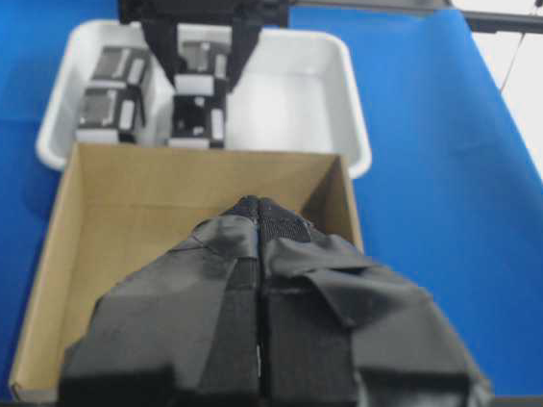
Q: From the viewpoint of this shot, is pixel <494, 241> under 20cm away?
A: No
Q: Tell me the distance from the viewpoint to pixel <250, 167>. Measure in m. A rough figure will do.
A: 0.51m
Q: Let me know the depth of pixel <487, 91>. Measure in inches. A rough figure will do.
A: 27in
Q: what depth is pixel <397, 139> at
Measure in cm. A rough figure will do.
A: 62cm
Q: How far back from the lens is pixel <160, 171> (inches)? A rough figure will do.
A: 20in
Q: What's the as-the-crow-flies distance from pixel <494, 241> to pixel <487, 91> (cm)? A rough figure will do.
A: 22cm
